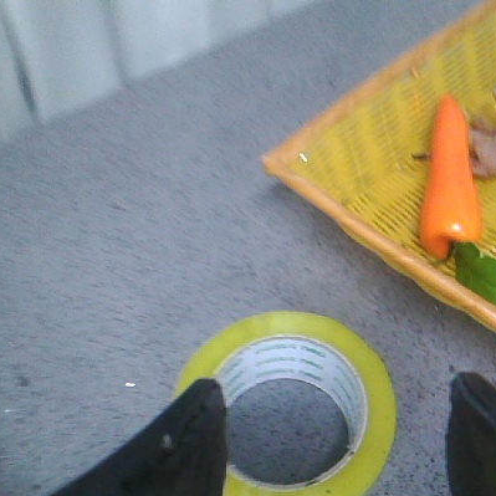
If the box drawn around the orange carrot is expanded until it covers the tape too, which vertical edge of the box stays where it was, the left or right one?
right

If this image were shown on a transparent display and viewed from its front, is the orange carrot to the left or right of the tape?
right

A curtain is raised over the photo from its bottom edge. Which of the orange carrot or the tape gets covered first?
the tape

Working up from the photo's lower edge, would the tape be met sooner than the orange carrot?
yes

